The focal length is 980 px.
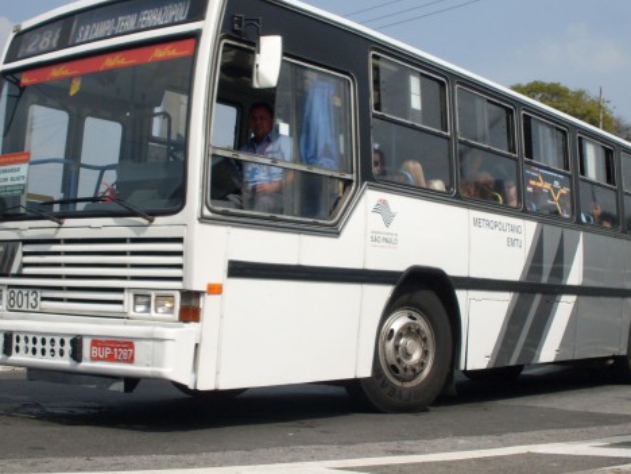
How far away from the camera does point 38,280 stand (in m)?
7.15

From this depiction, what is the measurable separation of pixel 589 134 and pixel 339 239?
5.73 meters

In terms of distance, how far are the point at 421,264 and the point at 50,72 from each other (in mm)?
3392

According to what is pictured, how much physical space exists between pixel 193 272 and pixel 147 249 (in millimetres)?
427

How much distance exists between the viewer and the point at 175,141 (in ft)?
21.8

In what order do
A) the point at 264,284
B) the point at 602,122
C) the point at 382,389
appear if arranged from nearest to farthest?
the point at 264,284
the point at 382,389
the point at 602,122

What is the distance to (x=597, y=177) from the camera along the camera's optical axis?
12.1 metres

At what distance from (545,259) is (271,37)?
5045 millimetres

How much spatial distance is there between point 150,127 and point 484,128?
13.2 ft

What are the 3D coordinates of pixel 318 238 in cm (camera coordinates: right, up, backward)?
(3, -1, -726)

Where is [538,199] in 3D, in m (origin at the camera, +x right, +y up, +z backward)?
(2.41, 0.41, -10.53)

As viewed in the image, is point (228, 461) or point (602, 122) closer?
point (228, 461)

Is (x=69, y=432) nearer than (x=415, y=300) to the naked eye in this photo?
Yes

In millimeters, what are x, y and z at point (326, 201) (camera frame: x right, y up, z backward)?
(87, 266, -7427)

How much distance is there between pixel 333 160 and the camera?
24.8ft

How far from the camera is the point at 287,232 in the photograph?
700 centimetres

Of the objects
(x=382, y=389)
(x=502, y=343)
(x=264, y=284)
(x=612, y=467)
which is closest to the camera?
(x=612, y=467)

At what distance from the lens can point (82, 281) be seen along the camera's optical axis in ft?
22.5

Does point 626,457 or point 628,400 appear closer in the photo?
point 626,457

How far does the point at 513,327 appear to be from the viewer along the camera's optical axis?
9831 mm

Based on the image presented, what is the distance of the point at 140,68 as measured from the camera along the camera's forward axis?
700 cm

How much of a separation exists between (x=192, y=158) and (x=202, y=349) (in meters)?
1.24

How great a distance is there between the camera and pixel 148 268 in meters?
6.53
